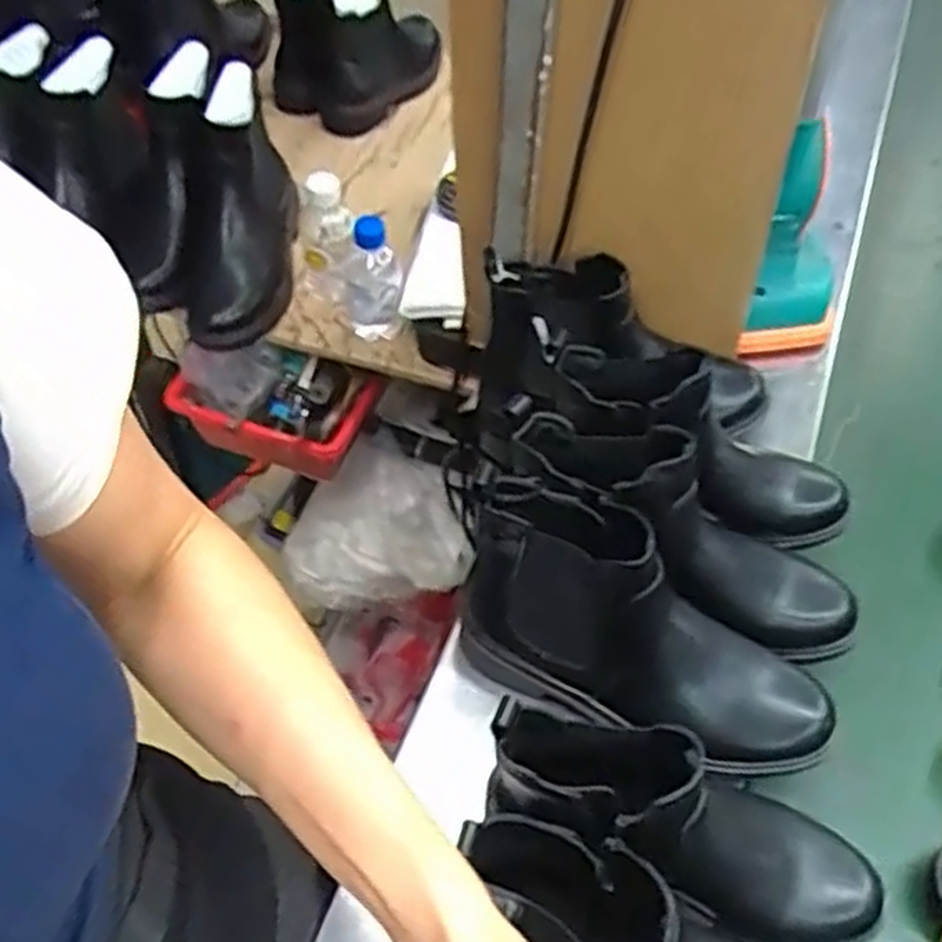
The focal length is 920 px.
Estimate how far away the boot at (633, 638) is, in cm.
60.2
